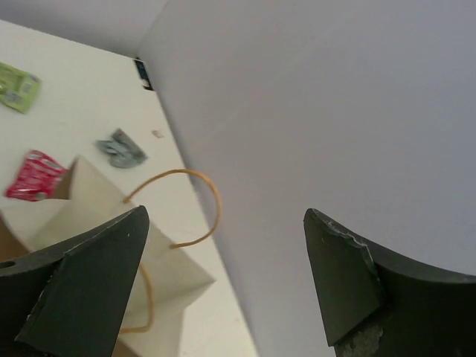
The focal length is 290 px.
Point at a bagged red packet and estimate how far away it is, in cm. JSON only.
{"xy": [40, 174], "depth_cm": 50.4}
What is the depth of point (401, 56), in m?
0.469
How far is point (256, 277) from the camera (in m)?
0.680
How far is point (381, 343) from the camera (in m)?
0.073
